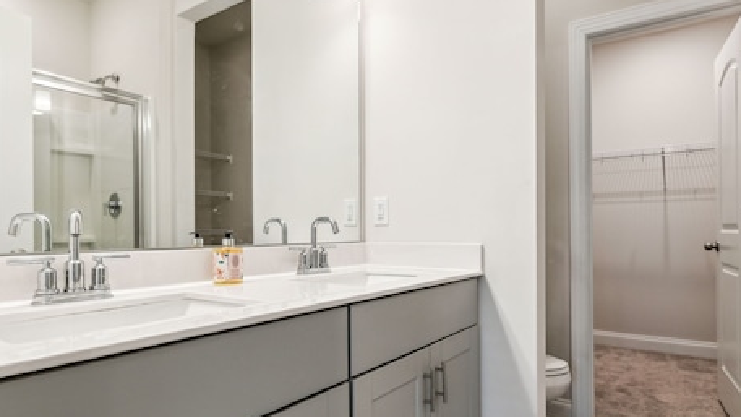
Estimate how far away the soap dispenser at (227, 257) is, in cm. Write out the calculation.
Edges: (228, 231), (227, 284)
Actual size ≈ 15.5 cm
Size in pixels = √((228 - 227)² + (284 - 231)²) = 53 px
Focal length ≈ 450 px
Depth = focal length · actual size / size in pixels = 450 · 15.5 / 53 = 131.6 cm
